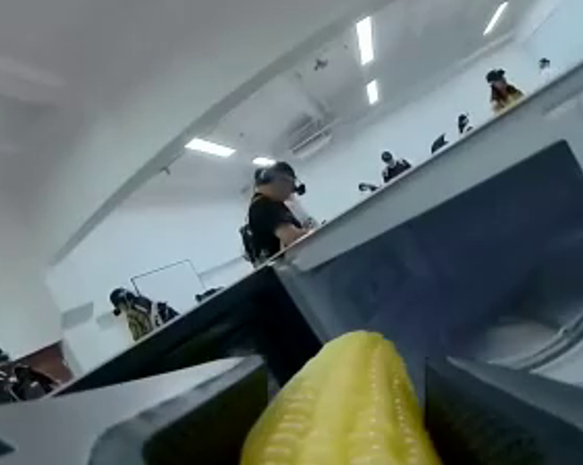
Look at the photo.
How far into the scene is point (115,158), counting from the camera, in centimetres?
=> about 234cm
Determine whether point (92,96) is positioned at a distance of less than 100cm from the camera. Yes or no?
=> no
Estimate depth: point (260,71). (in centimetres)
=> about 191cm
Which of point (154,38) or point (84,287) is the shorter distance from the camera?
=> point (154,38)
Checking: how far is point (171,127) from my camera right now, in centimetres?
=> about 215cm
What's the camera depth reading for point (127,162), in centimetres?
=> about 231cm
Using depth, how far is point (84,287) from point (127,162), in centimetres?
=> about 159cm
